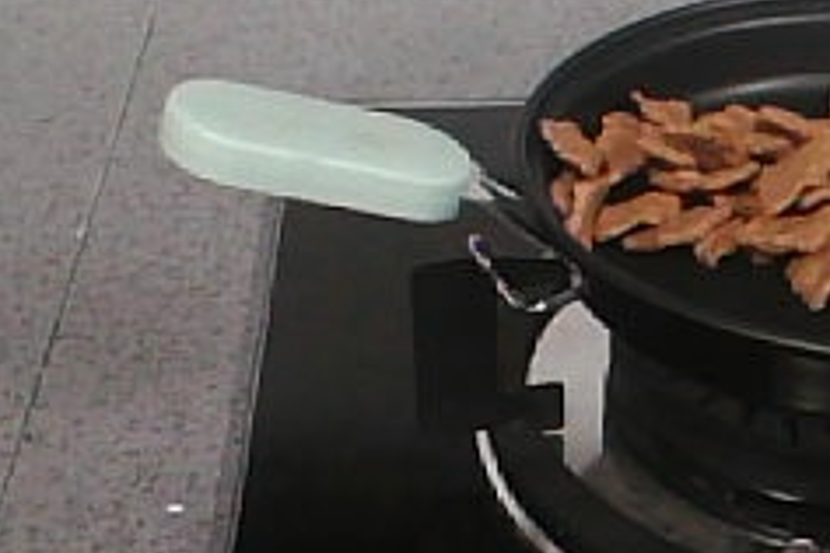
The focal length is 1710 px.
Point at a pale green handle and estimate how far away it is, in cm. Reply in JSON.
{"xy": [257, 138], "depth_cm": 34.0}
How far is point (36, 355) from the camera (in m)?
0.479
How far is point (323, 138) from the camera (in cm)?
34.9
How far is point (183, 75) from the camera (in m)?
0.612
